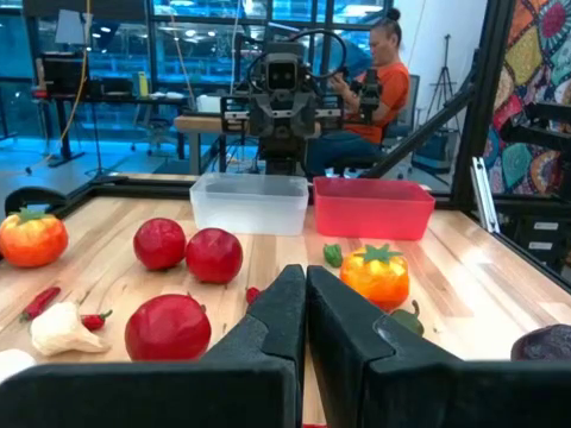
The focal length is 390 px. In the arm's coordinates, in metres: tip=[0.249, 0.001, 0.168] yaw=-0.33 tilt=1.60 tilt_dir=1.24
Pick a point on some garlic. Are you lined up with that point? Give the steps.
Garlic: pixel (60, 334)
Going straight down, the gripper lands: below the image
Error right in the image ≈ -0.182 m
Error up in the image ≈ 0.181 m
Image right, in the arm's axes = (cos(yaw), sin(yaw)) = (cos(-0.33), sin(-0.33)) = (0.946, -0.324)
Image up, in the arm's axes = (-sin(yaw), cos(yaw)) = (0.324, 0.946)
Move = error right × image right + error up × image up = -0.182 × (0.946, -0.324) + 0.181 × (0.324, 0.946) = (-0.114, 0.230) m
New position = tip + move = (0.249, 0.001) + (-0.114, 0.230) = (0.135, 0.231) m
Length of the move = √((-0.114)² + 0.230²) = 0.257 m
Lined up (within 0.02 m)? 0.257 ≥ 0.02, so no
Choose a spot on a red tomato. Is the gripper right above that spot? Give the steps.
Red tomato: pixel (168, 331)
Going straight down, the gripper lands: below the image
Error right in the image ≈ -0.081 m
Error up in the image ≈ 0.152 m
Image right, in the arm's axes = (cos(yaw), sin(yaw)) = (cos(-0.33), sin(-0.33)) = (0.946, -0.324)
Image up, in the arm's axes = (-sin(yaw), cos(yaw)) = (0.324, 0.946)
Move = error right × image right + error up × image up = -0.081 × (0.946, -0.324) + 0.152 × (0.324, 0.946) = (-0.027, 0.170) m
New position = tip + move = (0.249, 0.001) + (-0.027, 0.170) = (0.222, 0.171) m
Length of the move = √((-0.027)² + 0.170²) = 0.172 m
Lined up (within 0.02 m)? 0.172 ≥ 0.02, so no
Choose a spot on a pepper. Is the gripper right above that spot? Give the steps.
Pepper: pixel (94, 320)
Going straight down, the gripper lands: below the image
Error right in the image ≈ -0.171 m
Error up in the image ≈ 0.222 m
Image right, in the arm's axes = (cos(yaw), sin(yaw)) = (cos(-0.33), sin(-0.33)) = (0.946, -0.324)
Image up, in the arm's axes = (-sin(yaw), cos(yaw)) = (0.324, 0.946)
Move = error right × image right + error up × image up = -0.171 × (0.946, -0.324) + 0.222 × (0.324, 0.946) = (-0.090, 0.265) m
New position = tip + move = (0.249, 0.001) + (-0.090, 0.265) = (0.159, 0.266) m
Length of the move = √((-0.090)² + 0.265²) = 0.280 m
Lined up (within 0.02 m)? 0.280 ≥ 0.02, so no
